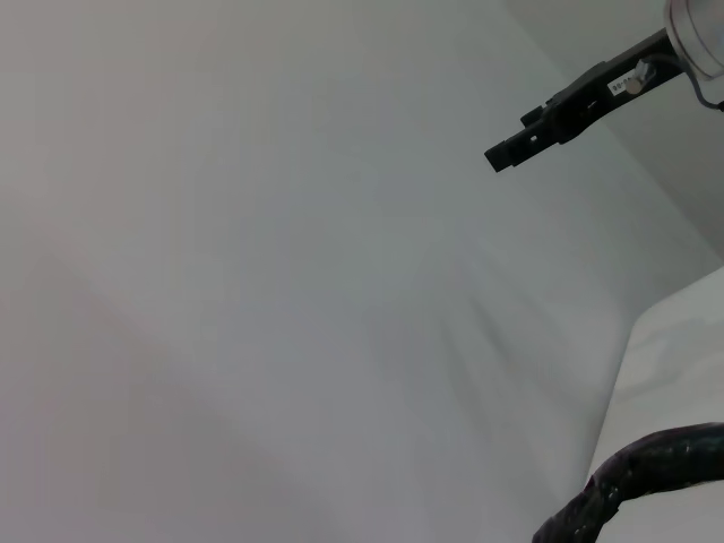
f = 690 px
Estimate how far the point at (17, 226) lies from the point at (114, 43) in the physical scene.
[A] 532 millimetres [B] 356 millimetres [C] 238 millimetres [D] 159 millimetres
Answer: D
What distance separates the point at (579, 269) from the camera?
[A] 395 millimetres [B] 665 millimetres
Answer: B
How far is the point at (293, 445) away from the point at (119, 130)?
[A] 215 millimetres [B] 110 millimetres
Answer: A
Would you say the point at (361, 155) lies more than 250 millimetres from where the camera is?
[A] No [B] Yes
Answer: B
the depth at the point at (119, 130)?
[A] 419 millimetres [B] 139 millimetres [C] 728 millimetres [D] 242 millimetres
Answer: A
